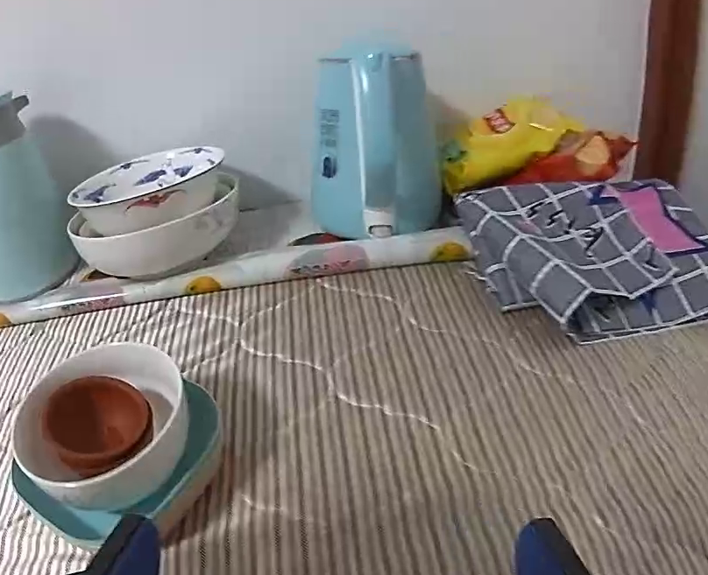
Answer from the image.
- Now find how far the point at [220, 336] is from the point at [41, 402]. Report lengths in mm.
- about 185 millimetres
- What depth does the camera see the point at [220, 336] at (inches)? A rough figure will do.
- about 19 inches
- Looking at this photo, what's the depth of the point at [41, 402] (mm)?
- about 315 millimetres
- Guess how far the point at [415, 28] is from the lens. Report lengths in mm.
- about 615 millimetres
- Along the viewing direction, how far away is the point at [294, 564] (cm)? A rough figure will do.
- about 29 centimetres
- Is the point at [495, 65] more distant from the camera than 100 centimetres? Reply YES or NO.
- NO
